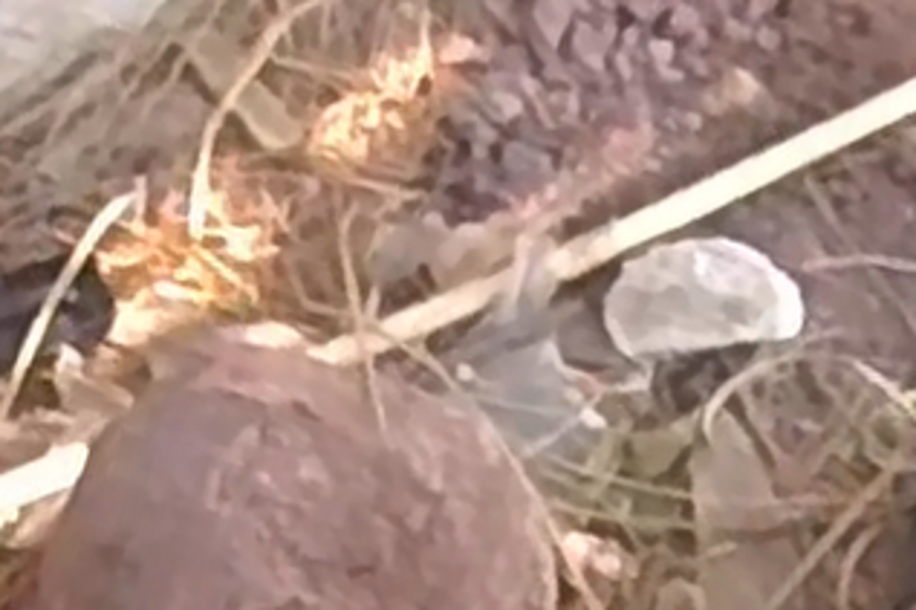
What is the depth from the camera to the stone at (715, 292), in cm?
109.7
